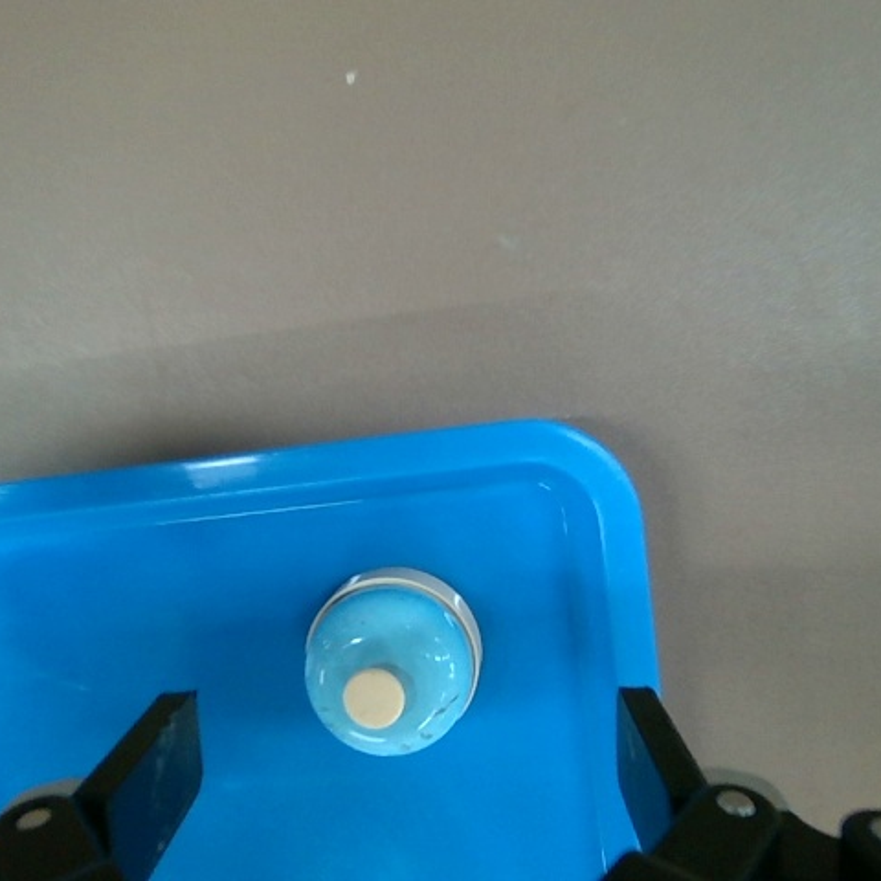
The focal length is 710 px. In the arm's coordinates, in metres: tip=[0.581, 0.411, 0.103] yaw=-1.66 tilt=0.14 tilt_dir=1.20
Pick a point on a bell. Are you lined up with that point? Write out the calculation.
Bell: at (391, 663)
Spot straight below the gripper: (458, 583)
Gap right in the image ≈ -0.017 m
Gap up in the image ≈ -0.018 m
Image right, in the arm's axes = (cos(yaw), sin(yaw)) = (cos(-1.66), sin(-1.66)) = (-0.089, -0.996)
Image up, in the arm's axes = (-sin(yaw), cos(yaw)) = (0.996, -0.089)
Move = gap right × image right + gap up × image up = -0.017 × (-0.089, -0.996) + (-0.018) × (0.996, -0.089) = (-0.016, 0.019) m
Target = tip + move = (0.581, 0.411) + (-0.016, 0.019) = (0.565, 0.430) m
Length of the move = √((-0.016)² + 0.019²) = 0.025 m
Lined up (within 0.02 m)? 0.025 ≥ 0.02, so no
